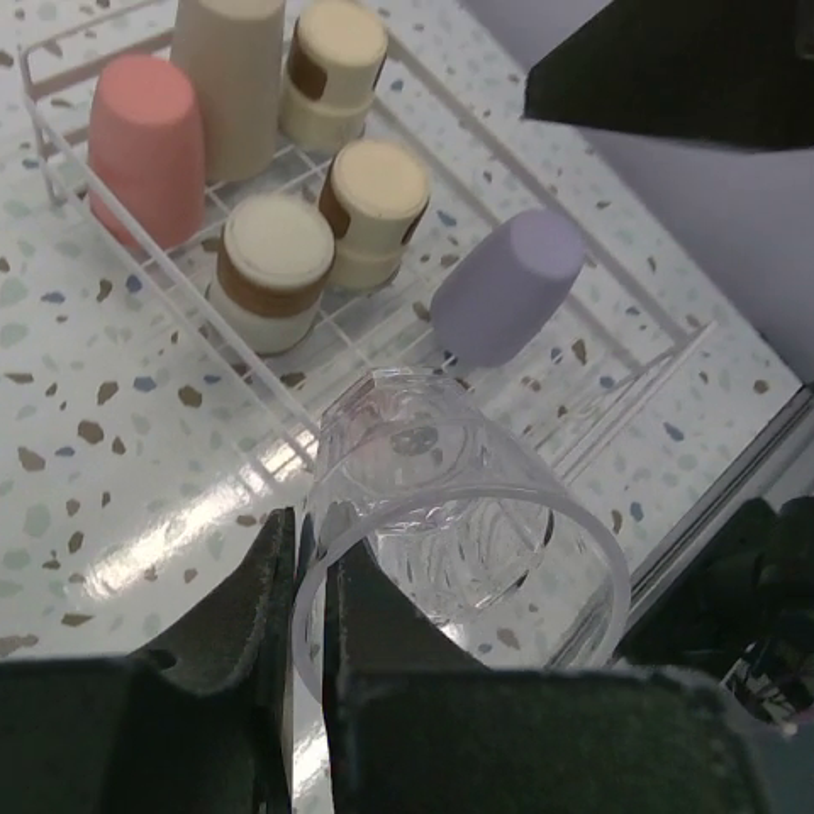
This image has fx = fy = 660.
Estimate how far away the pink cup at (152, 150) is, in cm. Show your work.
Real span ≈ 6.6 cm
Endpoints: (89, 150), (202, 150)
Apparent span = 202 − 89 = 113 px
Depth = focal length × real span / apparent span = 660 × 6.6 / 113 = 38.5 cm
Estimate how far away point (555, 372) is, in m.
0.56
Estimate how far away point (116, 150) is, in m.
0.38
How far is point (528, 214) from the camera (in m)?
0.41
